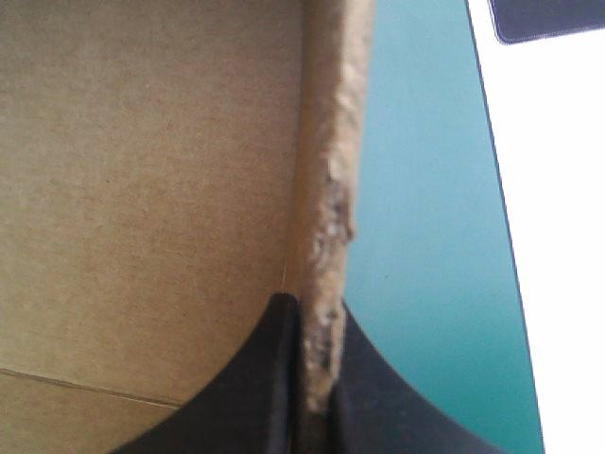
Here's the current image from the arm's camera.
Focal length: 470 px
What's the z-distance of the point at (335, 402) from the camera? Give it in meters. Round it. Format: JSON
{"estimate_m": 0.07}

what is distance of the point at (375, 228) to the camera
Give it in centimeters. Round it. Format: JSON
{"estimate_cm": 26}

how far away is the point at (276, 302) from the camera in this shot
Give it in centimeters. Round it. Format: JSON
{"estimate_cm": 11}

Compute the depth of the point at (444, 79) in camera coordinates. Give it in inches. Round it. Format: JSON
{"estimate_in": 11}

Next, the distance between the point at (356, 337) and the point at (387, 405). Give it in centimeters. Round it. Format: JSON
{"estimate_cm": 2}

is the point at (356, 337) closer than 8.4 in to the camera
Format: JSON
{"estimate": true}

